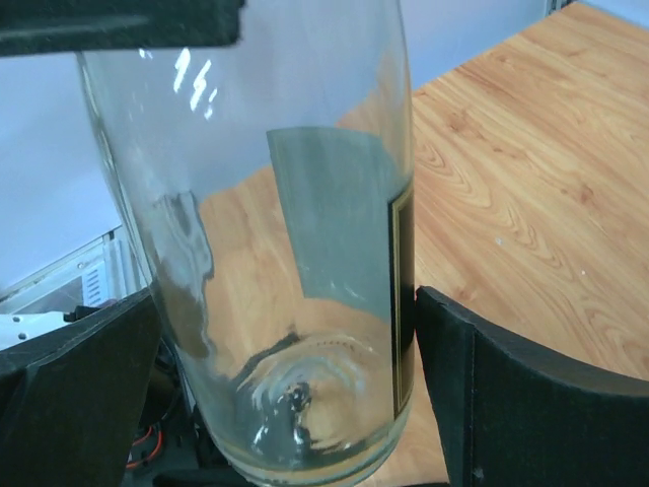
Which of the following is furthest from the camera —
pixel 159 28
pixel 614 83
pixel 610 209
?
pixel 614 83

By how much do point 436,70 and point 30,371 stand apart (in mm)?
724

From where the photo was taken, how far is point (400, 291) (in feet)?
0.414

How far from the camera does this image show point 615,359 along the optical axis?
1.247 ft

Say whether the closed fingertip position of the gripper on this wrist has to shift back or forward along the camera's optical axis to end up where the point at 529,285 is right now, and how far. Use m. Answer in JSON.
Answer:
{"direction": "forward", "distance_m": 0.289}

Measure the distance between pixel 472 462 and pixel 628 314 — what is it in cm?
38.0

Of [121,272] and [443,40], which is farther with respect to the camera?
[443,40]

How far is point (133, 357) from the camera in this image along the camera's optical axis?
0.120m

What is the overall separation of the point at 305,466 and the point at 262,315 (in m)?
0.047

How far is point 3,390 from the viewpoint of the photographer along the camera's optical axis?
6.8 cm

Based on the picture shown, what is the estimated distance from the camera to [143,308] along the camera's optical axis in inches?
5.04

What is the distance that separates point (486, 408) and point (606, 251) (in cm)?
42.0

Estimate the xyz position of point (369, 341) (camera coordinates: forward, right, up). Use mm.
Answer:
(125, 13, -28)

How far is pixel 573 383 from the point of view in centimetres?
7.1

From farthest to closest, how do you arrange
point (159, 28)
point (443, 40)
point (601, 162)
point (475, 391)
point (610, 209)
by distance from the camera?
point (443, 40), point (601, 162), point (610, 209), point (475, 391), point (159, 28)

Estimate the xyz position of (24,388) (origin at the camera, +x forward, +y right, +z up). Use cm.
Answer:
(7.3, -5.2, -2.5)

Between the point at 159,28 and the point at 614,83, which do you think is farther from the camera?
the point at 614,83

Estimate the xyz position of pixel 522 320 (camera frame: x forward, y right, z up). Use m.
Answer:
(0.420, 0.187, -0.072)

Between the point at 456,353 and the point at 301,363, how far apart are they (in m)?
0.041

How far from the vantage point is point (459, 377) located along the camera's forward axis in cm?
10.7

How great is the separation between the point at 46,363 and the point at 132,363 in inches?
1.61

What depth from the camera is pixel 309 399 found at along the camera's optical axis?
12.3cm

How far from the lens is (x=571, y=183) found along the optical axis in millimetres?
490

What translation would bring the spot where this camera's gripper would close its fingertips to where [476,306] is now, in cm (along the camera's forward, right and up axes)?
(29.1, 16.3, -4.4)

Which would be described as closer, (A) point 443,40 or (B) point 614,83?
(B) point 614,83

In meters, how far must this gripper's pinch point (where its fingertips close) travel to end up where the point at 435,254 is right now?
0.364

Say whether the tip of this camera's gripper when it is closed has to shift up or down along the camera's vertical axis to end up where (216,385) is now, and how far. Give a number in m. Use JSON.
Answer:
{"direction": "down", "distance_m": 0.022}
